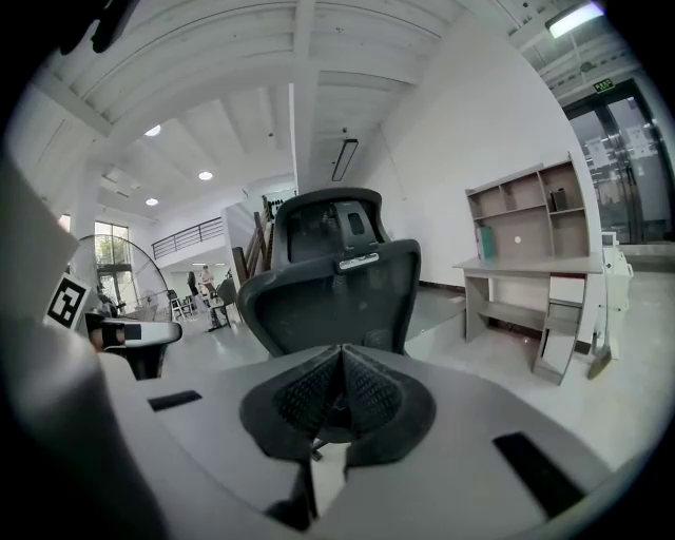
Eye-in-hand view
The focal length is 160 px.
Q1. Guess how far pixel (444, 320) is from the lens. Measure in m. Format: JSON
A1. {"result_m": 1.162}

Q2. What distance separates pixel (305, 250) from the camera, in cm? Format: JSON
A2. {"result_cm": 35.2}

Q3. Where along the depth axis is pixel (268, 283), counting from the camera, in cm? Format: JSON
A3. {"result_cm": 28.9}

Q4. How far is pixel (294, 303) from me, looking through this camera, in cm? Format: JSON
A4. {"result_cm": 32.9}

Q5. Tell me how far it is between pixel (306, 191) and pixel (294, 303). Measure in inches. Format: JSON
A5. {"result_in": 145.6}

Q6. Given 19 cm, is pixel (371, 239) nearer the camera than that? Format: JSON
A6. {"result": false}

